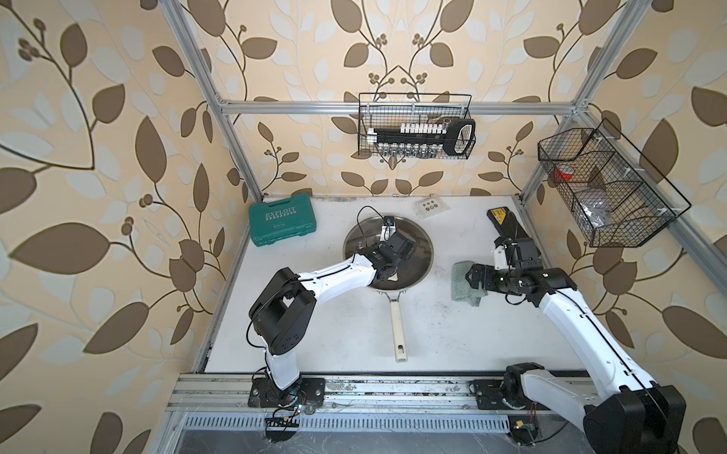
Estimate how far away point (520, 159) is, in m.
1.107
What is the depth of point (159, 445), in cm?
69.1
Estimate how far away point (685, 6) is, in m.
0.655
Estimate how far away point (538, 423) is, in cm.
71.5
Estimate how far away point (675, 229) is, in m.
0.610
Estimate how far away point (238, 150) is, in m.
1.056
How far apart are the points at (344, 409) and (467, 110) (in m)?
0.959
